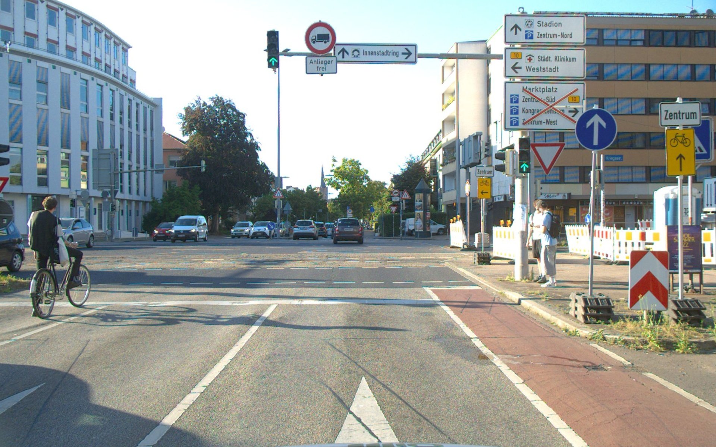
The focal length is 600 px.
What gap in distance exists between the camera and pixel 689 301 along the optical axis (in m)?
10.3

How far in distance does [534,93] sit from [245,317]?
8777 mm

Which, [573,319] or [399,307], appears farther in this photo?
[399,307]

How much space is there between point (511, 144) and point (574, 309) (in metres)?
23.6

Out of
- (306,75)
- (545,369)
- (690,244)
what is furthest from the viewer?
(690,244)

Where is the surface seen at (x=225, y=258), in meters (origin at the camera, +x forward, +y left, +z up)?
(22.19, 5.12, -1.37)

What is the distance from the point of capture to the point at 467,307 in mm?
10237

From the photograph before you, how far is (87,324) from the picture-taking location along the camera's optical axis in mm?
8716

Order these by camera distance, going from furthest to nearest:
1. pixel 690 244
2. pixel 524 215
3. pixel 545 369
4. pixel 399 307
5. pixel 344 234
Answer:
1. pixel 524 215
2. pixel 344 234
3. pixel 690 244
4. pixel 399 307
5. pixel 545 369

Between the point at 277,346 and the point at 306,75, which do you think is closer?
the point at 277,346

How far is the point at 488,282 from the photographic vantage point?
13791 mm

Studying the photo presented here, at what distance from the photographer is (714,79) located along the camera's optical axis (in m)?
52.7

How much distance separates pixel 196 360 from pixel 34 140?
55.7 m

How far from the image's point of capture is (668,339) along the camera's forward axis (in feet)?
24.3

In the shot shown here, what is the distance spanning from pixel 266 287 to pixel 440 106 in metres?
54.0

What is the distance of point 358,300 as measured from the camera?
11107 mm

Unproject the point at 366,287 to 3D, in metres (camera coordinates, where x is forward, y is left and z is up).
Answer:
(13.40, -0.06, -1.43)

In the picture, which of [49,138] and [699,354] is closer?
[699,354]

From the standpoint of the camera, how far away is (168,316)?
931cm

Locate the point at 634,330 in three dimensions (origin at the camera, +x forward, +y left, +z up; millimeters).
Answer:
(7733, -3473, -1358)

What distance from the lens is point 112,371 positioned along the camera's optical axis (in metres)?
6.07

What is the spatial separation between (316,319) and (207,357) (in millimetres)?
2740

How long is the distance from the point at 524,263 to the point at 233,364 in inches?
559
